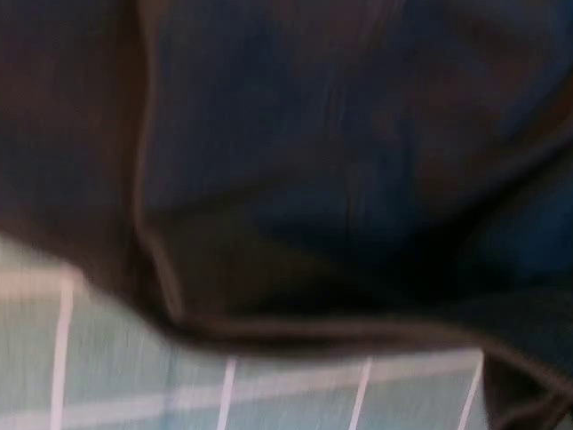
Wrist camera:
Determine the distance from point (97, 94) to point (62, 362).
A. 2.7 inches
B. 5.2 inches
A.
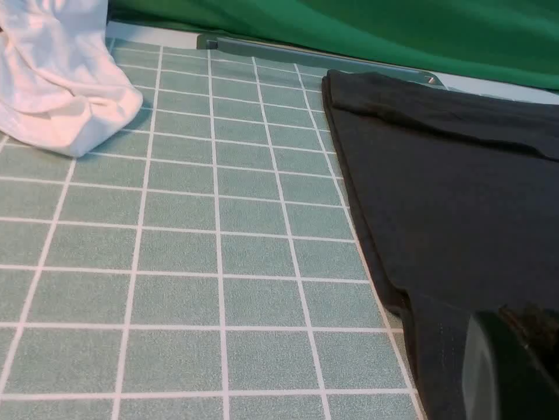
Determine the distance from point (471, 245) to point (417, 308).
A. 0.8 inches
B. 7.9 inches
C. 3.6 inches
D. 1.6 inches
C.
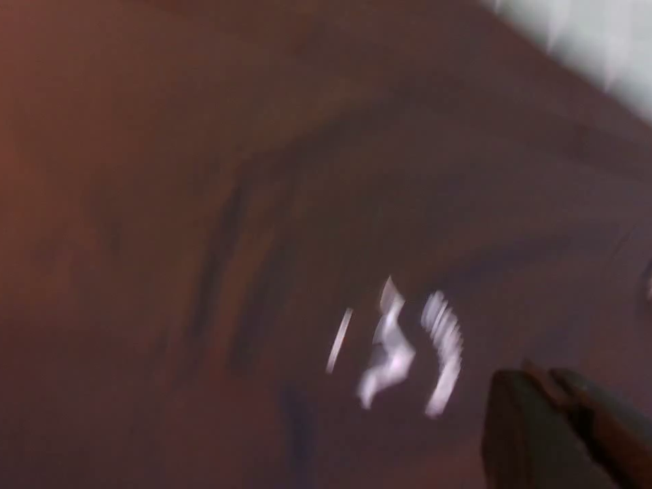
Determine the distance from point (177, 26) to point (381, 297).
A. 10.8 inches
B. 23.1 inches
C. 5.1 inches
A.
